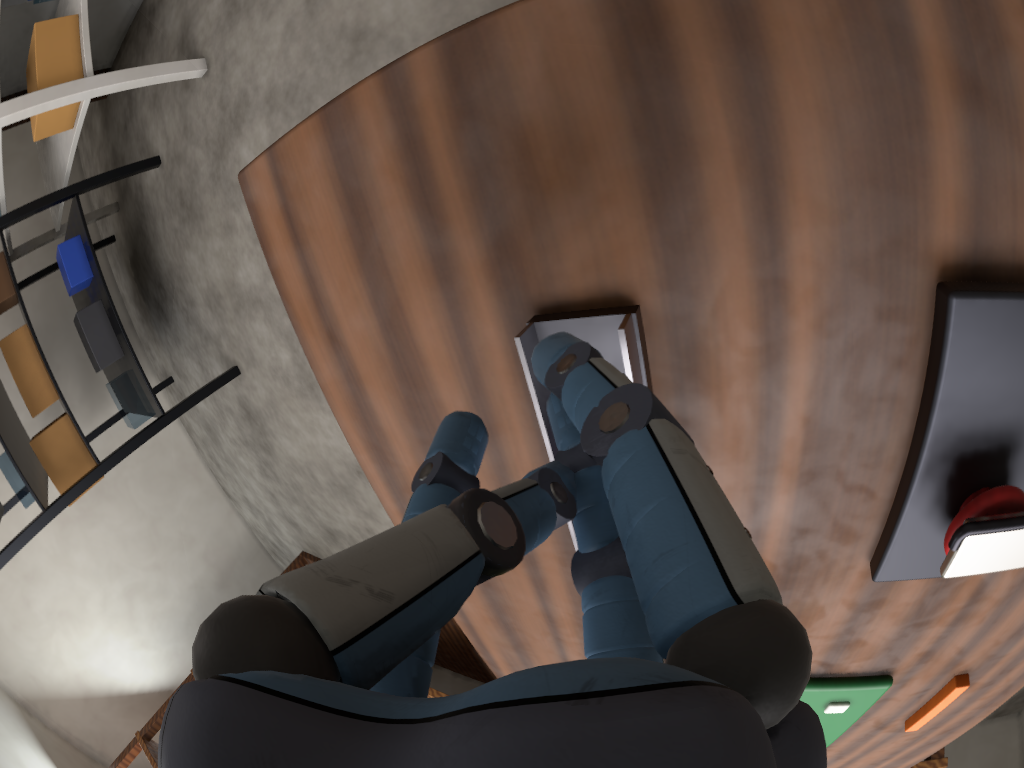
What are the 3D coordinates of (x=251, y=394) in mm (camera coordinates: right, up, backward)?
(-1326, -53, -1947)

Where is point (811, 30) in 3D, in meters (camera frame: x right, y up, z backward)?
(0.104, 0.123, -0.090)

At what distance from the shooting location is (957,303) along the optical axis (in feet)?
0.320

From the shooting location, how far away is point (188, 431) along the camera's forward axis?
9.653 feet

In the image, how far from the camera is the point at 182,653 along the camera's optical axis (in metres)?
2.564

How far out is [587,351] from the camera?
110 mm

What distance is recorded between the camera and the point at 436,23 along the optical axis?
2.415 ft

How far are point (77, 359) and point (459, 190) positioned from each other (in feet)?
12.405

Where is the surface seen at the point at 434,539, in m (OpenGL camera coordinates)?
(-0.013, -0.025, -0.067)

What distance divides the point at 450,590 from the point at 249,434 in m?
2.660

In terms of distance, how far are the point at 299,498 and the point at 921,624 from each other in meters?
2.712

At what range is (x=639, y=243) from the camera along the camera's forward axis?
163 mm

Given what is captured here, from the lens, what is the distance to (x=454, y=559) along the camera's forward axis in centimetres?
6.7

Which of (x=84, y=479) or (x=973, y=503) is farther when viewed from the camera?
(x=84, y=479)

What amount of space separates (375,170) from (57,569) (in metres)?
4.001

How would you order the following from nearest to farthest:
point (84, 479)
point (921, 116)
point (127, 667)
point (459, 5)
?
point (921, 116), point (459, 5), point (84, 479), point (127, 667)

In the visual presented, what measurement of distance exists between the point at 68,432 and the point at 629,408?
231.9 centimetres

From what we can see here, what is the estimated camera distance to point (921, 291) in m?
0.115

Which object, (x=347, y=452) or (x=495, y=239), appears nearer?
(x=495, y=239)

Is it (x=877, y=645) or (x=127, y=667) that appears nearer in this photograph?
(x=877, y=645)

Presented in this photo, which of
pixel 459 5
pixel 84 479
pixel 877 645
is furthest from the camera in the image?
pixel 84 479

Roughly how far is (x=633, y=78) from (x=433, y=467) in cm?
15.5

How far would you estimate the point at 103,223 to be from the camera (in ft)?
6.806
